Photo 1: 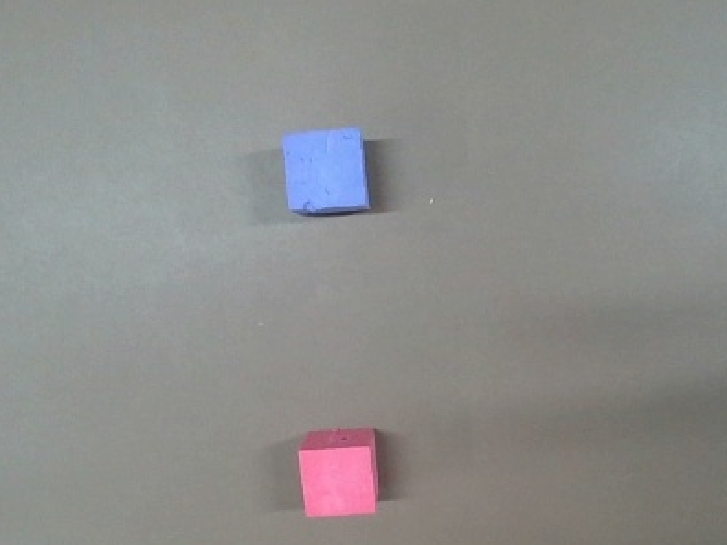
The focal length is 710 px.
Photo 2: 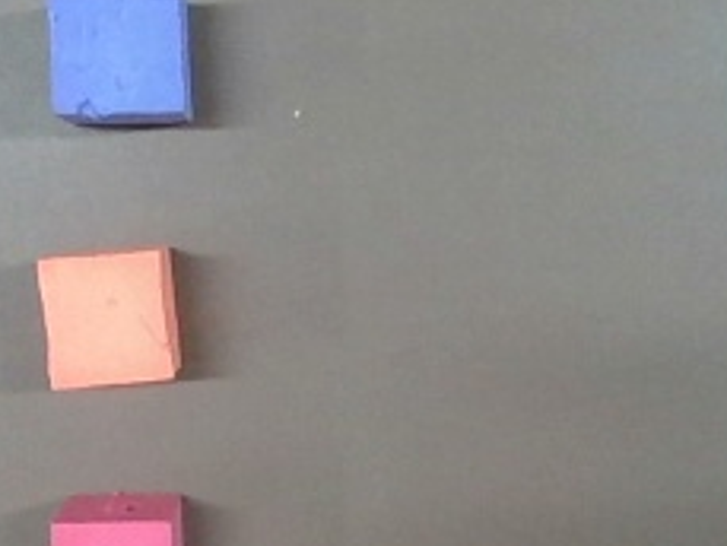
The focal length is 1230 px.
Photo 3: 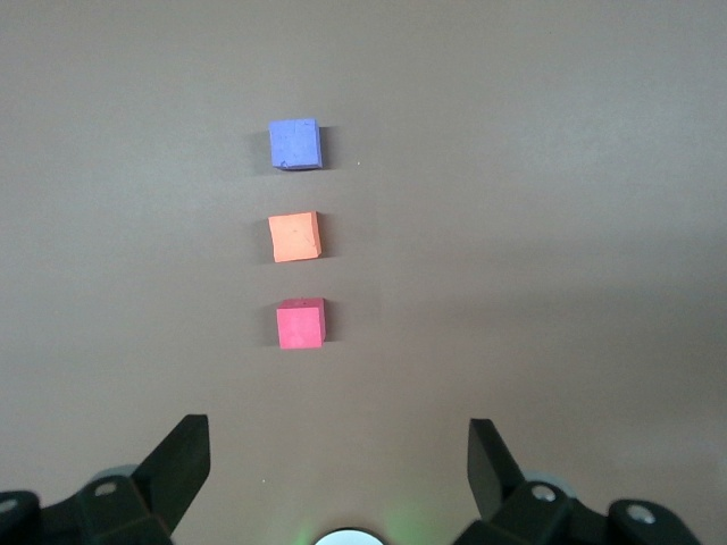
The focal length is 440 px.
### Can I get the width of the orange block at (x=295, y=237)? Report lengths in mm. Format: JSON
{"estimate_mm": 64}

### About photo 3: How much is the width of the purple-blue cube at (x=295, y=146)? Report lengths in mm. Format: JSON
{"estimate_mm": 66}

